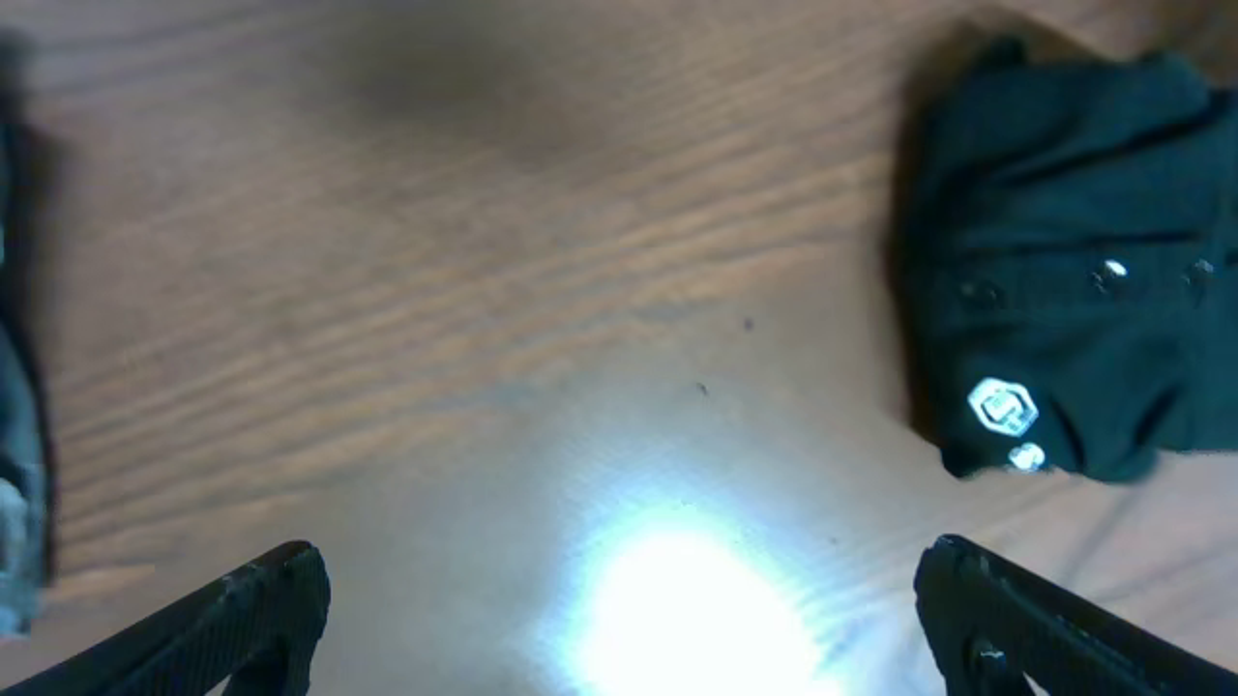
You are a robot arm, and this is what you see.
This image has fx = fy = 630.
Question: Width of the small white logo located at (999, 399) please.
A: 0.065 meters
B: 0.026 meters
C: 0.041 meters
Answer: B

Question: Estimate depth: the olive-grey garment located at (1068, 240).
A: 0.405 meters
B: 0.261 meters
Answer: B

Question: Camera distance of the small white logo located at (999, 399)?
A: 0.267 meters
B: 0.166 meters
Answer: A

Question: Straight-line distance, the olive-grey garment located at (1068, 240) to the small white logo located at (999, 399)?
A: 0.033 meters
B: 0.072 meters
Answer: B

